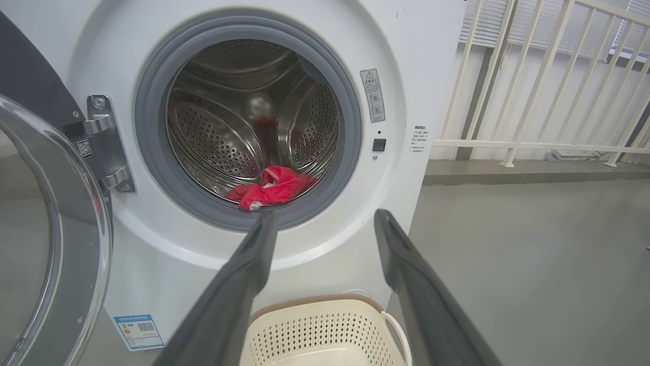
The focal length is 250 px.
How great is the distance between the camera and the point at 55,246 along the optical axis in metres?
0.235

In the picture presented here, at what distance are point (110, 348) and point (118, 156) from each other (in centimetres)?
43.7

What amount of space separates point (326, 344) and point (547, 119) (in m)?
1.861

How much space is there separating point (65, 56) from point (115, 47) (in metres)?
0.051

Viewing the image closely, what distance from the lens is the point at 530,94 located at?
56.49 inches

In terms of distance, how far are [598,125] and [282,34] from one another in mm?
2318

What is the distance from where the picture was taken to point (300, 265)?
471 mm

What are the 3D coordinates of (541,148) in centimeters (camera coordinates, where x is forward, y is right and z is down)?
(160.7, 142.7, -19.7)

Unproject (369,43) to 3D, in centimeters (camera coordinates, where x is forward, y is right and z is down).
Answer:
(34.4, 6.2, -18.6)

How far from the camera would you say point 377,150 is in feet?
1.391

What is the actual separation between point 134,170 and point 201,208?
0.108 m

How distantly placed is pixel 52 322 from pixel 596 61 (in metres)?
2.342

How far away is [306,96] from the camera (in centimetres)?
64.5

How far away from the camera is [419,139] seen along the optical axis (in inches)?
16.20

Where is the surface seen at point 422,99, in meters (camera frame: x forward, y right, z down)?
(0.383, 0.151, -0.121)

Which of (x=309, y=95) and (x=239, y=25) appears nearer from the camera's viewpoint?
(x=239, y=25)

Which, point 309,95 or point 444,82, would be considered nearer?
point 444,82

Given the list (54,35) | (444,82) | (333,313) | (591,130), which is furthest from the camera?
(591,130)

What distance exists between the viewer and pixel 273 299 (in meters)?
0.492

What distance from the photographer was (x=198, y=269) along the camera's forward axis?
424mm

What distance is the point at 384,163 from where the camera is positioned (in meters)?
0.437

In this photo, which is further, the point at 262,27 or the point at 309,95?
the point at 309,95

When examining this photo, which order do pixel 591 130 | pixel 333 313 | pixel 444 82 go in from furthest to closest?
pixel 591 130
pixel 333 313
pixel 444 82
